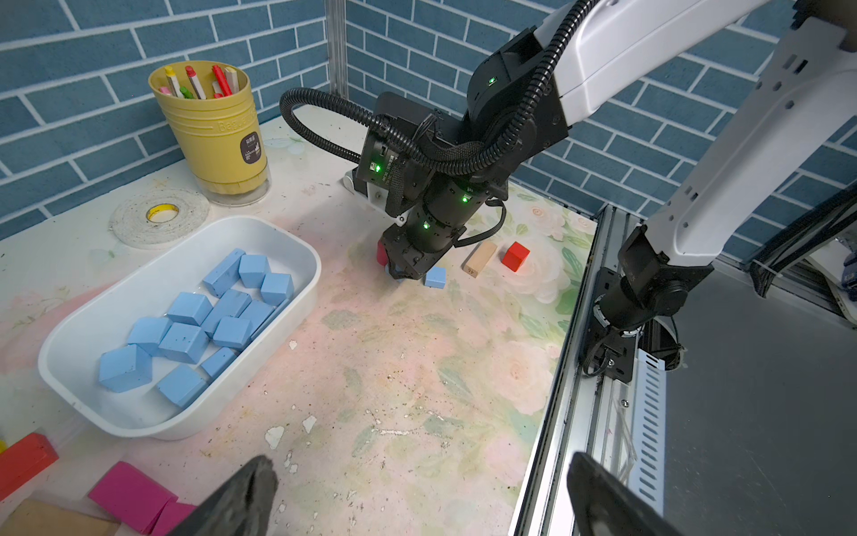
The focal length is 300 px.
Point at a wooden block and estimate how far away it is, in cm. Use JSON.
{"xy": [480, 255], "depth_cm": 49.8}
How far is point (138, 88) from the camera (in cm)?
45.6
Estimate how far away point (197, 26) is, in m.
0.48
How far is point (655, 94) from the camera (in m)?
0.52
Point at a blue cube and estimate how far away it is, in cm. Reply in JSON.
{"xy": [126, 363], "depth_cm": 29.7}
